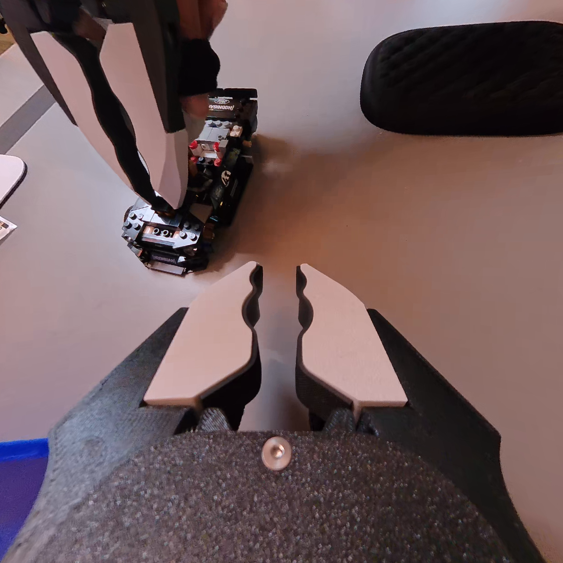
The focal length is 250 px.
Find the distance between the point at <185, 155> and the lego car at <210, 181>. A rough figure will do.
Answer: 4cm.
Find the distance between the point at <191, 427> and the point at <22, 448>. A rough figure will do.
Answer: 17cm.
Find the distance between the point at <123, 340> and the point at <391, 413>. A rough figure will do.
Answer: 19cm.
Find the distance between the point at <557, 171> and the point at <176, 204>. A rough figure will do.
Answer: 28cm.
What depth would a depth sensor at the camera report for the lego car at <210, 181>? A rough figure will do.
Answer: 19cm.
In this photo, does the point at <176, 204> lie less than 30cm from the point the shot was taken from? Yes or no?
Answer: Yes.
